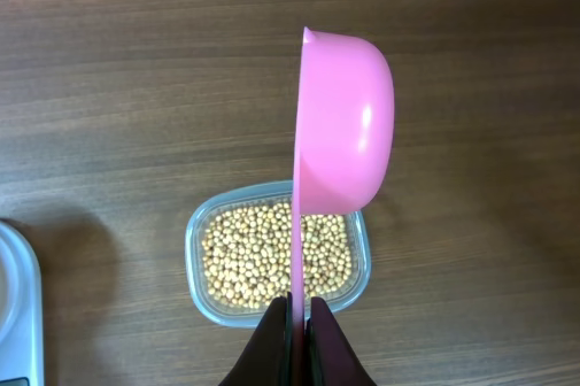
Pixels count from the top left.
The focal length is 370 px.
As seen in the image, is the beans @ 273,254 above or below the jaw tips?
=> above
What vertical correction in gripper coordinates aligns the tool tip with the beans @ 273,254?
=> 13.6 centimetres down
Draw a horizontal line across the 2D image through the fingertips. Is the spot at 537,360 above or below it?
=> below
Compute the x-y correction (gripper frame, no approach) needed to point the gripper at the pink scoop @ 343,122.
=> 1.3 centimetres right, then 4.1 centimetres up
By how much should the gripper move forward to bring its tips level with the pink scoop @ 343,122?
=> 3.4 centimetres
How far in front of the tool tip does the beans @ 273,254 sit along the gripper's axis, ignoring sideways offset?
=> 21.4 centimetres
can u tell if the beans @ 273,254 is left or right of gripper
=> left
